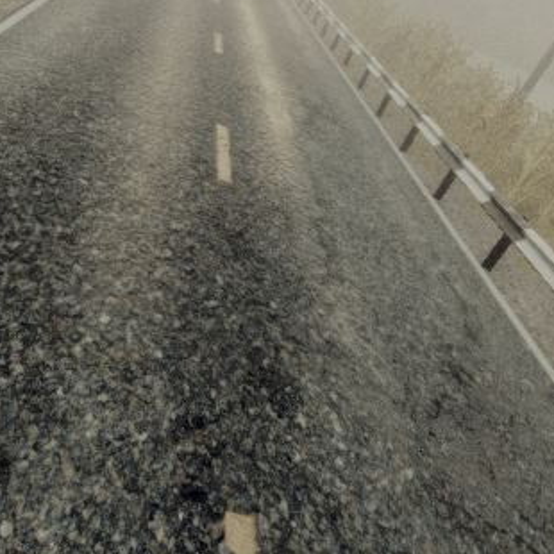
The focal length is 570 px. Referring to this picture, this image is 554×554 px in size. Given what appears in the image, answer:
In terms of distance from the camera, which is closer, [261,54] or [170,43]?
[170,43]

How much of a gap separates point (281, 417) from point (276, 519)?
0.75 metres

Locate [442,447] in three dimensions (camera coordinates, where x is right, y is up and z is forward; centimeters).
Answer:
(118, -122, 467)

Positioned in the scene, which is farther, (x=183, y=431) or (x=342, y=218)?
(x=342, y=218)

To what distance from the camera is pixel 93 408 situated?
346 cm

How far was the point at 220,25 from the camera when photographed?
1348cm

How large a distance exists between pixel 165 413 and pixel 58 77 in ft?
18.0

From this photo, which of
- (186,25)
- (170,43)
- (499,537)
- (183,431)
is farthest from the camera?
(186,25)

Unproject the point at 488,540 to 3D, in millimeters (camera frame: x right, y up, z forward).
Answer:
(1308, -1642, 4165)

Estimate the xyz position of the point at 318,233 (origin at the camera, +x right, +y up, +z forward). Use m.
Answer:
(0.44, 0.53, 6.61)

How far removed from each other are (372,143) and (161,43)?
4398 millimetres

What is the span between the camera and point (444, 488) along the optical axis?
14.2 ft

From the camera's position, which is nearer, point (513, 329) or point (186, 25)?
point (513, 329)

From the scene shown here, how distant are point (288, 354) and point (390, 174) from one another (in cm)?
572

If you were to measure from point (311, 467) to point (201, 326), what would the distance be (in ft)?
4.17

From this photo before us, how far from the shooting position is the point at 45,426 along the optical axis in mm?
3229

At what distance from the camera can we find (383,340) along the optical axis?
5.45 m

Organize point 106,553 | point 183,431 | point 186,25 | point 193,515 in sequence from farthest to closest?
point 186,25
point 183,431
point 193,515
point 106,553

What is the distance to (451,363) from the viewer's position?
5701mm

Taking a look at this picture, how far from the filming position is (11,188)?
4819 millimetres

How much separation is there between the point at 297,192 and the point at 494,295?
268 cm

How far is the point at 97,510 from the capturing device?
3019 mm

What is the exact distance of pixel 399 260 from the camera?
23.0ft
